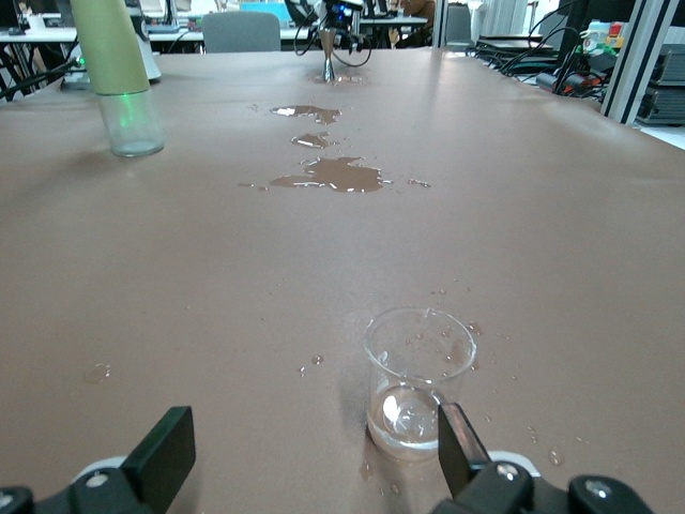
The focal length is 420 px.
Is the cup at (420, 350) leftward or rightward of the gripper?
right
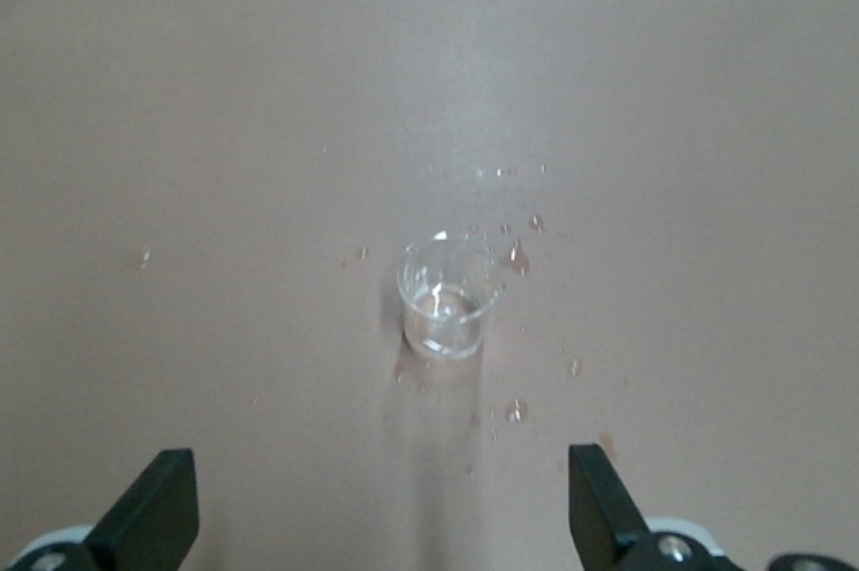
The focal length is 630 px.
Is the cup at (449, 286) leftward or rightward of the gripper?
right
